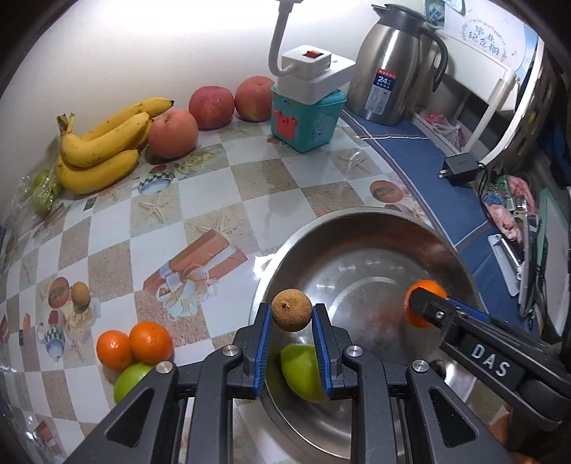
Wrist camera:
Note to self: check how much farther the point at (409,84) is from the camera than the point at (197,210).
2.6 inches
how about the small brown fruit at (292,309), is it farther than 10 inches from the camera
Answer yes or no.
no
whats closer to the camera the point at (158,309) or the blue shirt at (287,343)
No blue shirt in view, so I can't say.
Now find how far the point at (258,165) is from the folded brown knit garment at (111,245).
This image doesn't seem to have a folded brown knit garment in it.
